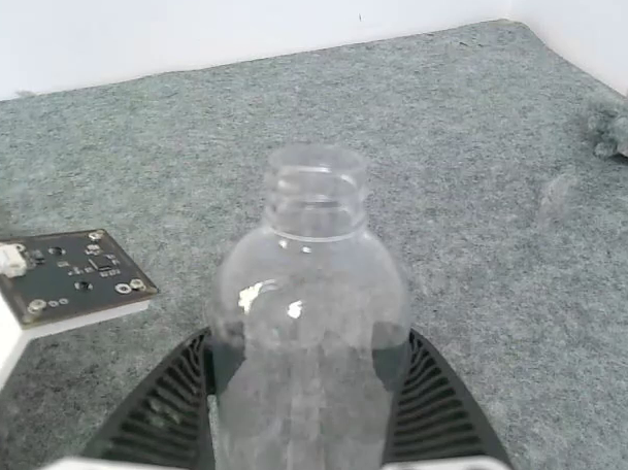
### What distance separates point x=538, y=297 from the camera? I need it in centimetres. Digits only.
28.9

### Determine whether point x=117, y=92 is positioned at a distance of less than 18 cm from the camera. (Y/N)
N

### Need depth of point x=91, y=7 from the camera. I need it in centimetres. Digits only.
40.0

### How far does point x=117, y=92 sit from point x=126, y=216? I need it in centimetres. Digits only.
16.9

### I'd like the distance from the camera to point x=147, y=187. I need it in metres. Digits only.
0.345

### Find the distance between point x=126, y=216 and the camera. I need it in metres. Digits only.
0.324

